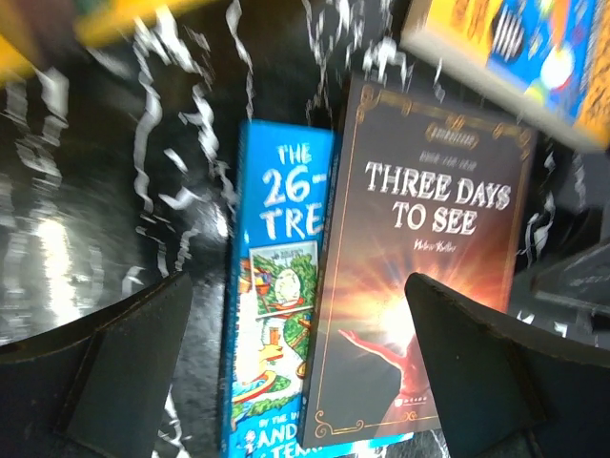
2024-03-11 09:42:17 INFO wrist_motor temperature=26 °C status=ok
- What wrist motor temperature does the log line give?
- 26 °C
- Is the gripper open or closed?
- It's open.
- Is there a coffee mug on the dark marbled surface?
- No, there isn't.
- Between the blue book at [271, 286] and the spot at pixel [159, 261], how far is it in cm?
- 6.2 centimetres or so.
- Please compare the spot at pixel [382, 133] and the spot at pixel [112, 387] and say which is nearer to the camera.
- Looks like the spot at pixel [112, 387].
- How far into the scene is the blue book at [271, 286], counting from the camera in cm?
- Roughly 20.0 centimetres from the viewpoint.
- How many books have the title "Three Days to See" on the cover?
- There is one book with that title.
